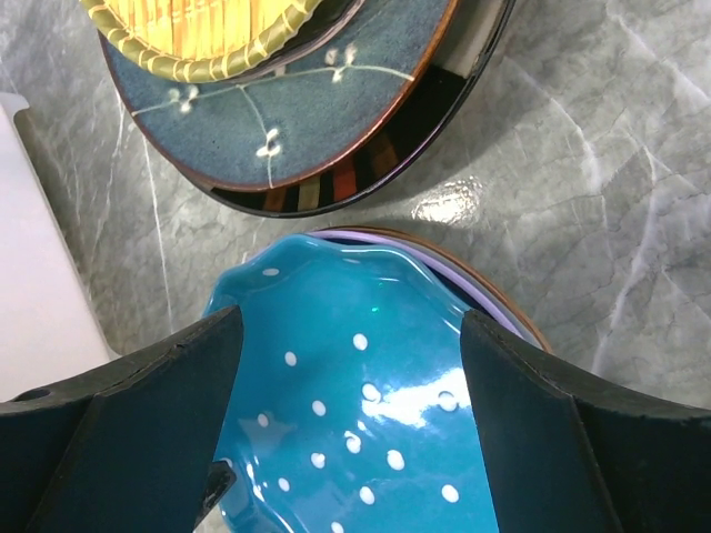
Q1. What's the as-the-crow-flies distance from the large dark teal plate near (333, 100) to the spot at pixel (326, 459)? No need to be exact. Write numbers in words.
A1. seventeen centimetres

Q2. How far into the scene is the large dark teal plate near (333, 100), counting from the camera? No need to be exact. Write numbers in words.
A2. eighteen centimetres

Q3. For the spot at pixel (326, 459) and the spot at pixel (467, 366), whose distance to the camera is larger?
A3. the spot at pixel (326, 459)

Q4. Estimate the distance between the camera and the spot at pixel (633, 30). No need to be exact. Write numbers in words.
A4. fifteen centimetres

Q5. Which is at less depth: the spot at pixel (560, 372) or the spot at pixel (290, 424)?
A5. the spot at pixel (560, 372)

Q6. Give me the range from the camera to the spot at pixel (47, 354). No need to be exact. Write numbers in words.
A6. thirty-one centimetres

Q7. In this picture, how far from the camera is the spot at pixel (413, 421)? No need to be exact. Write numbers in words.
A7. nineteen centimetres

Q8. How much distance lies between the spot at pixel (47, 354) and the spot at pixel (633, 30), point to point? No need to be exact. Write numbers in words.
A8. thirty-eight centimetres

